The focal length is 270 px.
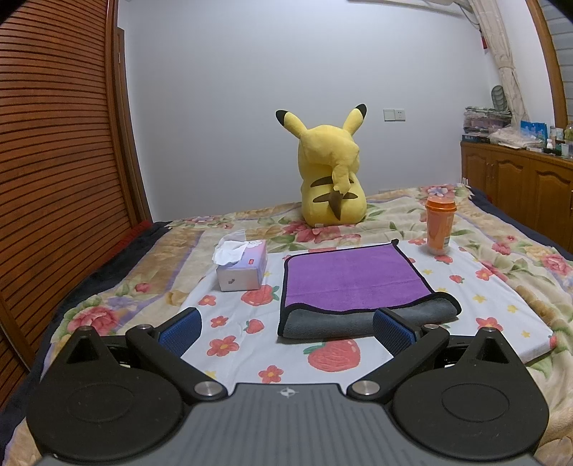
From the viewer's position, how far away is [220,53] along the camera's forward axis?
4.880 feet

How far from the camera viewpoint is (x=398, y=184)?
186.2cm

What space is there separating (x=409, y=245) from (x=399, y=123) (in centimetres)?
143.6

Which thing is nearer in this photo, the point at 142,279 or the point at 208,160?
the point at 142,279

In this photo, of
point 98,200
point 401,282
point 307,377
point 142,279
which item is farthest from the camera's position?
point 98,200

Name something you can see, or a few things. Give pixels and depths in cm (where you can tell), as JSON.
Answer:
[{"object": "tissue box", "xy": [242, 271], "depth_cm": 54.2}, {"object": "orange lidded cup", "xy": [439, 226], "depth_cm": 56.1}, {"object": "floral blanket", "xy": [519, 272]}, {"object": "yellow Pikachu plush", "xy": [331, 176], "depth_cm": 86.4}, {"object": "purple towel", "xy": [353, 278], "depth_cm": 54.6}, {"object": "white strawberry-print cloth", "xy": [229, 323], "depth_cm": 45.6}]

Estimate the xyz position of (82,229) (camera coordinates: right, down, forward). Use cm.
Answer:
(-63.3, -5.6, 62.8)

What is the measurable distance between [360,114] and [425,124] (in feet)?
3.731

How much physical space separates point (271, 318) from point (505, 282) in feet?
1.669

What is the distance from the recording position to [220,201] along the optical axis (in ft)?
6.318

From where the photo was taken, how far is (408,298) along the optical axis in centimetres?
45.1

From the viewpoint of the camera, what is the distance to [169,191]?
188.8 cm

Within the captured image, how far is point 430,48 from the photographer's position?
4.589ft

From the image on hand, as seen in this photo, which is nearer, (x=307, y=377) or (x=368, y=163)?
(x=307, y=377)

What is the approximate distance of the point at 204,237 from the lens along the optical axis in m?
0.933

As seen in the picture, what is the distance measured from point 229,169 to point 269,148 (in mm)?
321

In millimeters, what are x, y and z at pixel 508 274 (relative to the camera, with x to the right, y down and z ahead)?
(520, 62, 471)

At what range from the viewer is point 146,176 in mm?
1834
